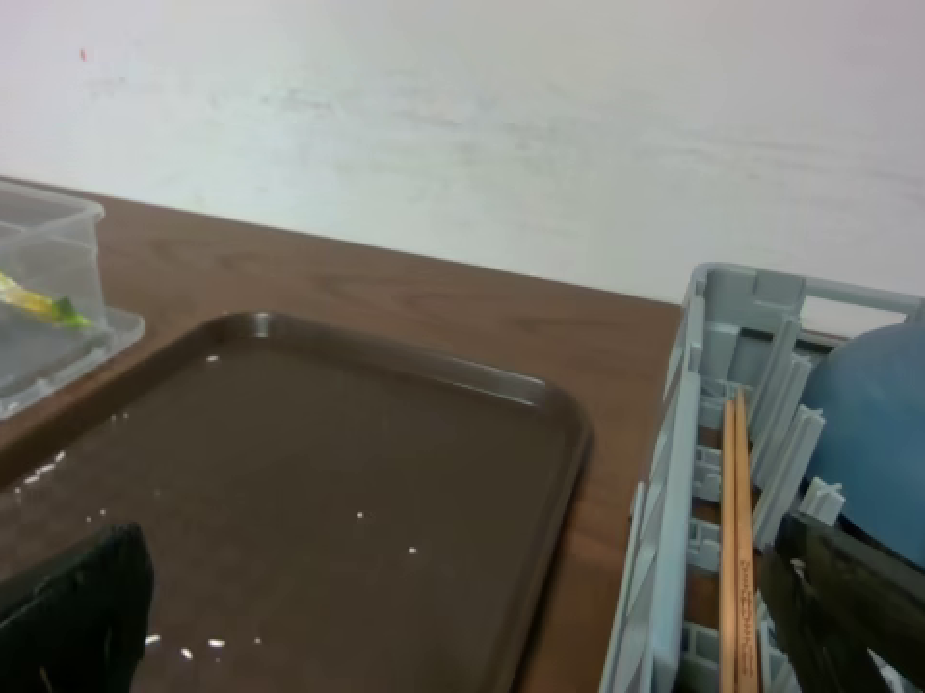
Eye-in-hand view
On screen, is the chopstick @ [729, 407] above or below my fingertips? The chopstick @ [729, 407] appears above the fingertips in the frame.
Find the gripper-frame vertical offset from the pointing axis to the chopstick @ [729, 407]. Move the gripper 14.0 centimetres down.
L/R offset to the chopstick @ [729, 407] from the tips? About 18.5 centimetres right, I think.
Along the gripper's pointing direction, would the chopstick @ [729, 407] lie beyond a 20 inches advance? no
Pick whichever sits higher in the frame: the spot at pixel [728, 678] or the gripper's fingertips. In the frame, the gripper's fingertips appear higher than the spot at pixel [728, 678].
